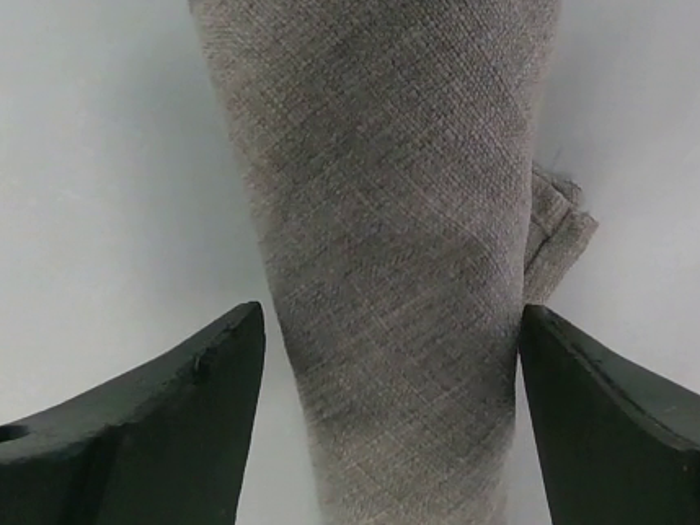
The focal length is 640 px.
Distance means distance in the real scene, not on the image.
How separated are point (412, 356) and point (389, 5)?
69 mm

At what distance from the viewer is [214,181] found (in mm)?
165

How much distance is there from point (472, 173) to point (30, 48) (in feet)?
0.345

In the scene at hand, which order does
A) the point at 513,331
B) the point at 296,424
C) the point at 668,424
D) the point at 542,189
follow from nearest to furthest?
the point at 668,424
the point at 513,331
the point at 542,189
the point at 296,424

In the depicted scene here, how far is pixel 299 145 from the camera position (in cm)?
12.1

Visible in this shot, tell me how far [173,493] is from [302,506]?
0.396 ft

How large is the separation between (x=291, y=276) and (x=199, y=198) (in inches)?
1.86

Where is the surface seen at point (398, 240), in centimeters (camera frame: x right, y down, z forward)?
(0.9, -0.4, 12.5)

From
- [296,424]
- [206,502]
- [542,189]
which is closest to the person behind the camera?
[206,502]

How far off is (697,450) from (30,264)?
0.156 meters

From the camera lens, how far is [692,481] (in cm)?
6.3

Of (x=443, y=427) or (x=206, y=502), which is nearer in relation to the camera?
(x=206, y=502)

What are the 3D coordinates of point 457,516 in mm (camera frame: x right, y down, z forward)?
(25, 60, 151)

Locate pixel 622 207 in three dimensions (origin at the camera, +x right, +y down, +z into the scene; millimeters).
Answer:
(79, -16, 182)

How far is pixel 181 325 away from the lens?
179 mm

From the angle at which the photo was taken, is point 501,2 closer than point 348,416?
Yes

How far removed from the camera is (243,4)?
0.367 feet

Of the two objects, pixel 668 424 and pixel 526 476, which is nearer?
pixel 668 424

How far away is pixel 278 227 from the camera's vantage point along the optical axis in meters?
0.129

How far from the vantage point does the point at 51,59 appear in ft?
0.495

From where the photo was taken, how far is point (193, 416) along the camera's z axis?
0.104 m

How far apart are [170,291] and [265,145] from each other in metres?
0.068

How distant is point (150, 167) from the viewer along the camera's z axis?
162 millimetres
